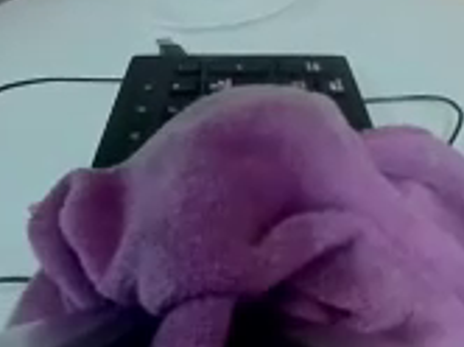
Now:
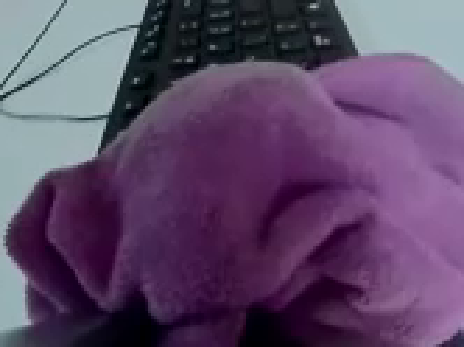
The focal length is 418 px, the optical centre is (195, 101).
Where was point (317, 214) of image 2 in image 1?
moved
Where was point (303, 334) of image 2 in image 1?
on the gripper
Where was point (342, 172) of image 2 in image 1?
moved
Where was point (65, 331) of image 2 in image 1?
on the gripper
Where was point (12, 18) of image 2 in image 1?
out of view
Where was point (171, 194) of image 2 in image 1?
moved
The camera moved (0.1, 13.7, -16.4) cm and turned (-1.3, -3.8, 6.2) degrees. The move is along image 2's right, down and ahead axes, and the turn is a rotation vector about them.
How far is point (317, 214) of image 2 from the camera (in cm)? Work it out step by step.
Match in image 1: it moved, so can't triangulate
Depth by eye ≈ 10.0 cm
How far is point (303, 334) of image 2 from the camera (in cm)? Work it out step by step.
Match in image 1: it moves with the camera, so can't triangulate
Depth by eye ≈ 8.3 cm
